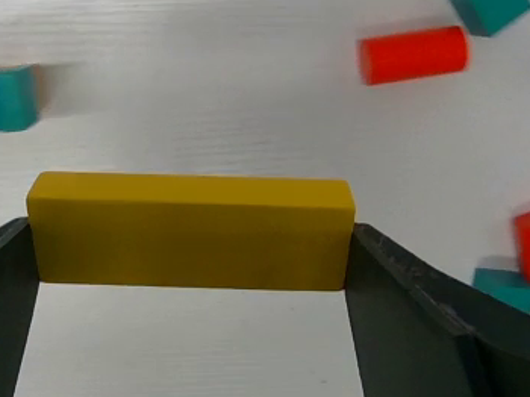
<question>After turning the image 90 degrees clockwise, is the red cylinder seen at (421, 53) above or below the yellow block seen at (105, 228)?</question>
<answer>below</answer>
<question>If an object at the centre and the yellow block seen at (105, 228) were listed from right to left, would the yellow block seen at (105, 228) be listed before or after the centre object?</question>
<answer>after</answer>
<question>After a quarter turn to the left, which edge would the red cylinder seen at (421, 53) be closer to, the top or bottom?</question>
<answer>top</answer>
